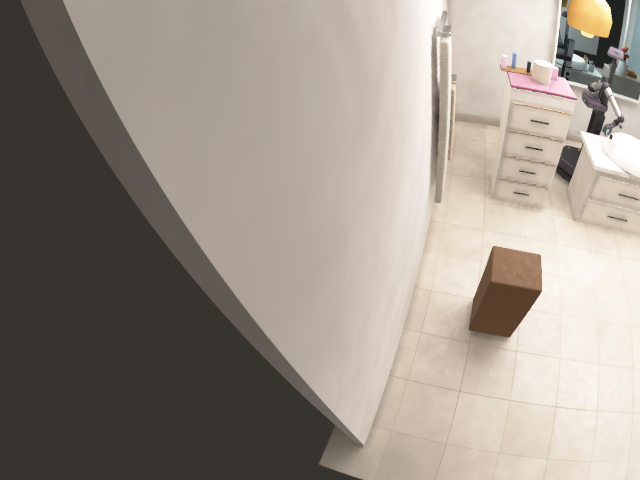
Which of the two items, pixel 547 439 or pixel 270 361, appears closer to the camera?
pixel 270 361

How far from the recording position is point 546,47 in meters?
2.849

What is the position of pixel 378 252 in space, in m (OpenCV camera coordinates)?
(0.181, 0.039, 0.990)

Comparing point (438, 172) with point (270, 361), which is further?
point (438, 172)

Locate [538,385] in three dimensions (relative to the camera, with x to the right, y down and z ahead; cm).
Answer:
(163.5, 108.9, 186.9)

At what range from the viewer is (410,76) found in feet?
3.558

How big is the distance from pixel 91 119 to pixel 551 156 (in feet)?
10.859

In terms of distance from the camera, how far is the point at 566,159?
2964 millimetres

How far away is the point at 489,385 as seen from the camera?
1.987 metres

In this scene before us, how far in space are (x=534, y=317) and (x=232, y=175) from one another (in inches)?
108.78

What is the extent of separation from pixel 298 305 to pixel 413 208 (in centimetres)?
130.0

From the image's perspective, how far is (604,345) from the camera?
1.863 m

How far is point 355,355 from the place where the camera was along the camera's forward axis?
967 millimetres

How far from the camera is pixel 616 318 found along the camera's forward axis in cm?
195.8

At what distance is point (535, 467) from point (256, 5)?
2.681 meters

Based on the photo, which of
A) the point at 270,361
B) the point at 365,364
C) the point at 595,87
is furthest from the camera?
the point at 595,87

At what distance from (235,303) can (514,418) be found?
2374mm

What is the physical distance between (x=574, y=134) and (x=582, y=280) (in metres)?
2.547

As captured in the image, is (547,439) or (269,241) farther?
(547,439)

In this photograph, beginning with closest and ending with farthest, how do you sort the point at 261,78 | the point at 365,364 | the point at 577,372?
1. the point at 261,78
2. the point at 365,364
3. the point at 577,372

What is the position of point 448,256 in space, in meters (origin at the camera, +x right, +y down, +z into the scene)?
(1.172, 0.150, 2.795)

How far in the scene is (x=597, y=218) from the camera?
2.516 metres

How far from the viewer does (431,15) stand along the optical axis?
5.147ft
